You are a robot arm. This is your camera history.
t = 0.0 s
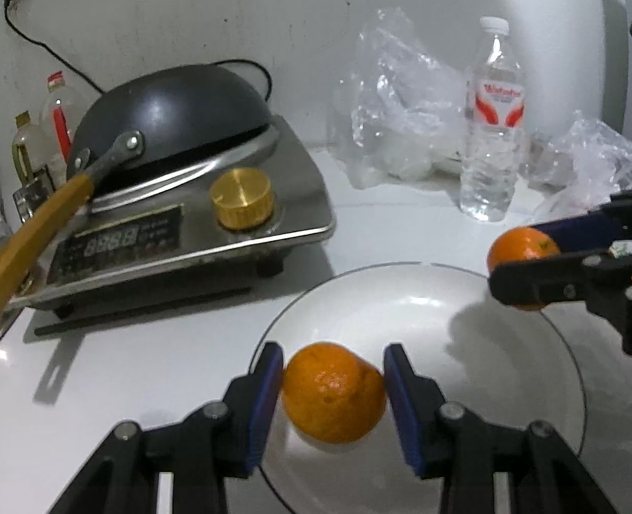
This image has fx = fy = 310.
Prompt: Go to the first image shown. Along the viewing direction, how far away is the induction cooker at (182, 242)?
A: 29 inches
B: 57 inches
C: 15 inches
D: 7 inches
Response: D: 7 inches

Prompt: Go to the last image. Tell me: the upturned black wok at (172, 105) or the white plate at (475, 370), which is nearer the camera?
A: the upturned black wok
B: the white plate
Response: B: the white plate

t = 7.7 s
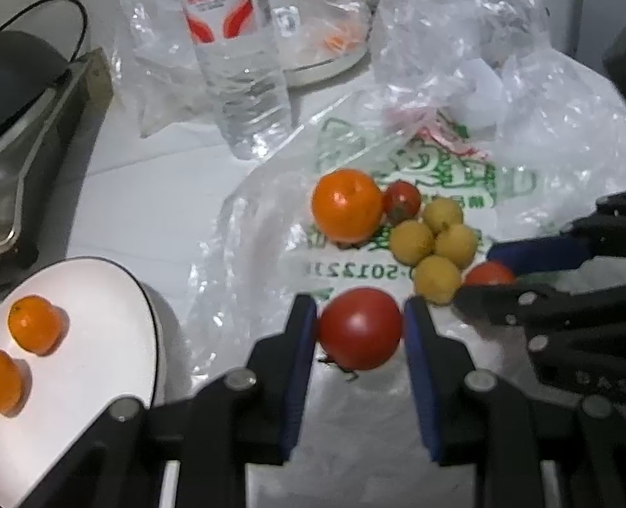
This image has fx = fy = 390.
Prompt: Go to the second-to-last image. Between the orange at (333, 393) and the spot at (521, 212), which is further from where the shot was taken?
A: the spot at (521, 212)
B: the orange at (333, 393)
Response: A: the spot at (521, 212)

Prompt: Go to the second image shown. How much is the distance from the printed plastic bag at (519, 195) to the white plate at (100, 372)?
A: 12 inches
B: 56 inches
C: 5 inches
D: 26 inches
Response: A: 12 inches

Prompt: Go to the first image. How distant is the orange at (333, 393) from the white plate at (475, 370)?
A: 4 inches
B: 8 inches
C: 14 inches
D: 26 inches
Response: A: 4 inches

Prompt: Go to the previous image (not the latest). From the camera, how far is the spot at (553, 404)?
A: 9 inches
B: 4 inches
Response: B: 4 inches

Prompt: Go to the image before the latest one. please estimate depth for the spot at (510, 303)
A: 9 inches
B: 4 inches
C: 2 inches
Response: B: 4 inches

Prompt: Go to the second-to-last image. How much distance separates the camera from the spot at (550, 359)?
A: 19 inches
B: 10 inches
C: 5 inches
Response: C: 5 inches

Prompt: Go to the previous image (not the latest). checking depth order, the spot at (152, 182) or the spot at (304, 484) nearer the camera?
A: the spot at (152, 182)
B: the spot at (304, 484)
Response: B: the spot at (304, 484)

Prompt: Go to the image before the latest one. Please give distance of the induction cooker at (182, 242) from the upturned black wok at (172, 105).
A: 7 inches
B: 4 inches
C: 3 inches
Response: A: 7 inches

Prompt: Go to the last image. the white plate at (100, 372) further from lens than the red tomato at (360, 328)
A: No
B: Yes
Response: B: Yes

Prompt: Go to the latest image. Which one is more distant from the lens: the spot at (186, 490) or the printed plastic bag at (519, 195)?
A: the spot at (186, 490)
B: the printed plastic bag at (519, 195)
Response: B: the printed plastic bag at (519, 195)

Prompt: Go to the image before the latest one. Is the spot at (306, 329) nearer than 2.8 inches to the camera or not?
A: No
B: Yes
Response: A: No

